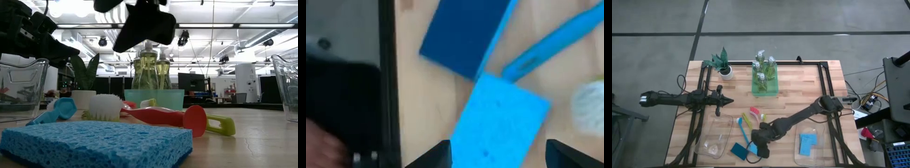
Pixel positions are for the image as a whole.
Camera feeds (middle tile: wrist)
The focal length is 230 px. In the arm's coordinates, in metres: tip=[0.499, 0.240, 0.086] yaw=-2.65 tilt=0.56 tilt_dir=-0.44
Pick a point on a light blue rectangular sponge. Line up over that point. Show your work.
Light blue rectangular sponge: at (497, 153)
Going straight down, the gripper lands at: (530, 145)
Offset right in the image ≈ -0.026 m
Offset up in the image ≈ -0.006 m
Image right, in the arm's axes = (cos(yaw), sin(yaw)) = (cos(-2.65), sin(-2.65)) = (-0.882, -0.472)
Image up, in the arm's axes = (-sin(yaw), cos(yaw)) = (0.472, -0.882)
Move = offset right · image right + offset up · image up = -0.026 · (-0.882, -0.472) + (-0.006) · (0.472, -0.882) = (0.020, 0.018) m
Target = tip + move = (0.499, 0.240) + (0.020, 0.018) = (0.519, 0.258) m
Length of the move = √(0.020² + 0.018²) = 0.027 m
Already lined up (within 0.02 m)? 0.027 ≥ 0.02, so no
